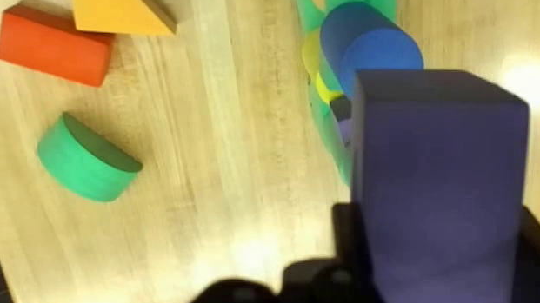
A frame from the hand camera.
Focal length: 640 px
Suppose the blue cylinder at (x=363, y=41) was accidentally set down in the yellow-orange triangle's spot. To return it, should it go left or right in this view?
right

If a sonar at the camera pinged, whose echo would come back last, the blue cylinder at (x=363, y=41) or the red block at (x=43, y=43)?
the red block

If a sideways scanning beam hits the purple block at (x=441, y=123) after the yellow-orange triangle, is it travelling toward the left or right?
right

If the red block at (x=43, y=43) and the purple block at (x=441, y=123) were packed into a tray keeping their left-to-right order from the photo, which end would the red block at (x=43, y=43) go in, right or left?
left

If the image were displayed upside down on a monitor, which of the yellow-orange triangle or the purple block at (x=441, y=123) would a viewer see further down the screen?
the yellow-orange triangle

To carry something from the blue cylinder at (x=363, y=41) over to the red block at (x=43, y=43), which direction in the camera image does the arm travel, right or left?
left

